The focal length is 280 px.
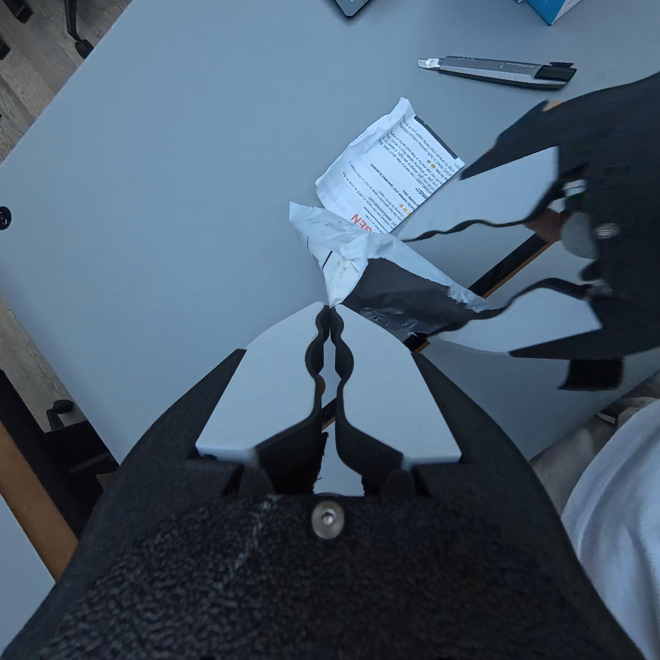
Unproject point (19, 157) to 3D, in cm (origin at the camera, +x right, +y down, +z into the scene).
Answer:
(-45.7, -25.3, 40.7)

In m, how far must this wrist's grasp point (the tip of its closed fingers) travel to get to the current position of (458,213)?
0.086

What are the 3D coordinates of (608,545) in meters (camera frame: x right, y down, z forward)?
(0.209, 0.162, 0.208)

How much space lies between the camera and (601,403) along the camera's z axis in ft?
0.918

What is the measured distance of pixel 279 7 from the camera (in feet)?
1.105

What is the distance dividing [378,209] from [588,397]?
0.967 feet

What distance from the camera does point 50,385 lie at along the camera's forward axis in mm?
1325

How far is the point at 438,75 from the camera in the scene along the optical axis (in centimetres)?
30.6

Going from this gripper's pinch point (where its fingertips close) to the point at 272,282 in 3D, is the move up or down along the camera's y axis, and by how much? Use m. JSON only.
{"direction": "up", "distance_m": 0.048}

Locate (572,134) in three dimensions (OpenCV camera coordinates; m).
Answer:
(0.093, -0.075, 0.107)

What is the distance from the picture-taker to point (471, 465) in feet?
0.203

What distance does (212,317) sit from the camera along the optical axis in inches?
13.98

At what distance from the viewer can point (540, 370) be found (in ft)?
0.952

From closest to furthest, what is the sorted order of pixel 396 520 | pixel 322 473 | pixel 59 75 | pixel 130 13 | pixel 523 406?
pixel 396 520
pixel 523 406
pixel 322 473
pixel 130 13
pixel 59 75

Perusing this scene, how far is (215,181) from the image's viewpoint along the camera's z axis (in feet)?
1.160

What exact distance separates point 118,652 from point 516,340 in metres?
0.170

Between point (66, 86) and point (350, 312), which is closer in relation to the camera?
point (350, 312)

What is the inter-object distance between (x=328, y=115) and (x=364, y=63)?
0.069m

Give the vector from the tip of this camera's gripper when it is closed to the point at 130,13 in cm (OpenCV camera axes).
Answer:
(-26.8, -41.4, 23.0)

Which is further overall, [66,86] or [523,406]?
[66,86]

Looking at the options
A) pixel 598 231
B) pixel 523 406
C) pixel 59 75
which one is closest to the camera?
pixel 598 231

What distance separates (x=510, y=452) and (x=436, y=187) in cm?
31.5

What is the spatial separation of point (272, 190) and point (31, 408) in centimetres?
176.5

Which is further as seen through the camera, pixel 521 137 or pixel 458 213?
pixel 458 213

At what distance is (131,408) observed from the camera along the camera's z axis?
0.376 m

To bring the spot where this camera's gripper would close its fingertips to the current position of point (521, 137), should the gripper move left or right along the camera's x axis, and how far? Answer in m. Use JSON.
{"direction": "right", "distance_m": 0.083}
